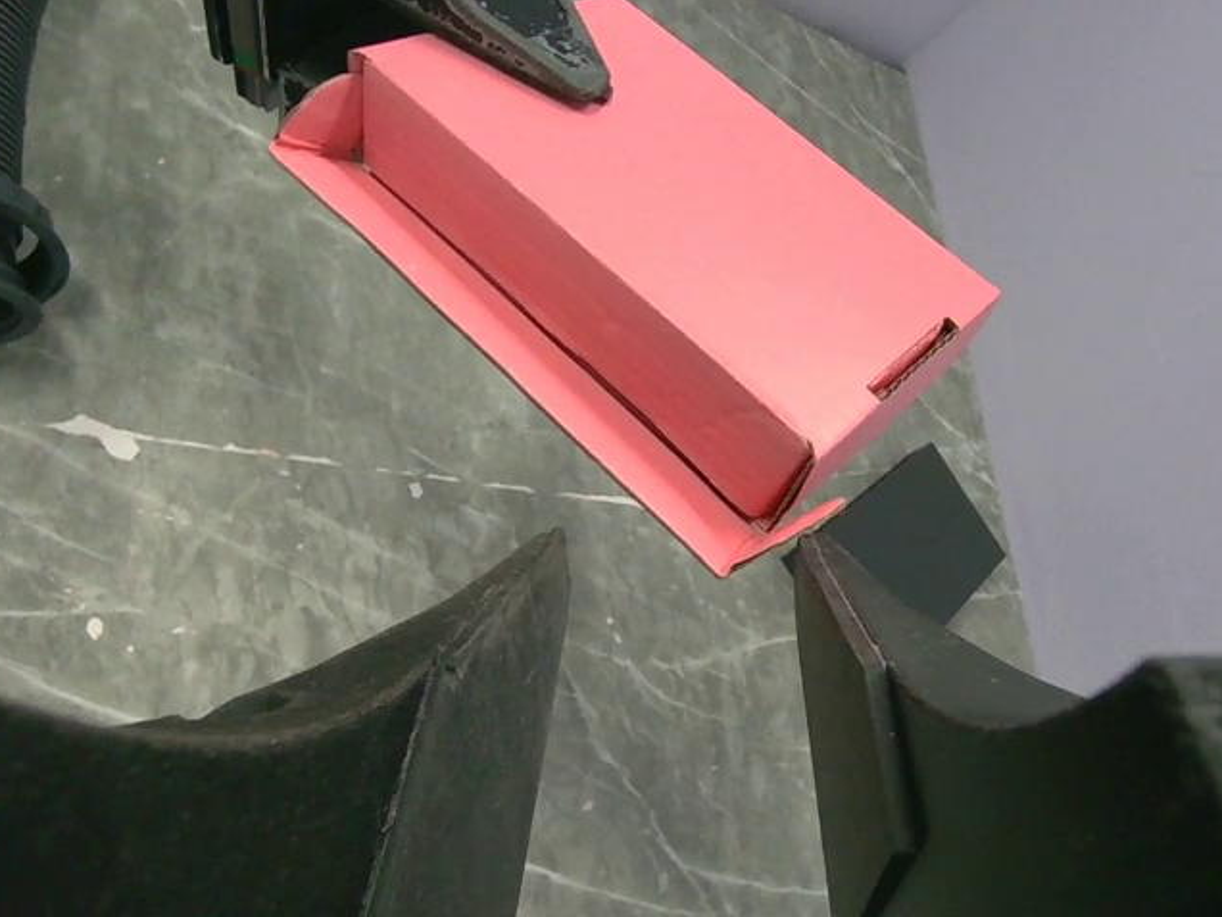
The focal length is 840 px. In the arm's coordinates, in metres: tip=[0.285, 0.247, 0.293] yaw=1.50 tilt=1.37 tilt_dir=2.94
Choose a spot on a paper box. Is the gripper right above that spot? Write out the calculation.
Paper box: pixel (690, 283)
Spot straight below the gripper: (682, 556)
Gap right in the image ≈ -0.007 m
Gap up in the image ≈ 0.050 m
Image right, in the arm's axes = (cos(yaw), sin(yaw)) = (cos(1.50), sin(1.50)) = (0.071, 0.997)
Image up, in the arm's axes = (-sin(yaw), cos(yaw)) = (-0.997, 0.071)
Move = gap right * image right + gap up * image up = -0.007 * (0.071, 0.997) + 0.050 * (-0.997, 0.071) = (-0.050, -0.003) m
New position = tip + move = (0.285, 0.247) + (-0.050, -0.003) = (0.235, 0.244) m
Distance to move = sqrt((-0.050)^2 + (-0.003)^2) = 0.050 m
Lined up (within 0.02 m)? 0.050 >= 0.02, so no
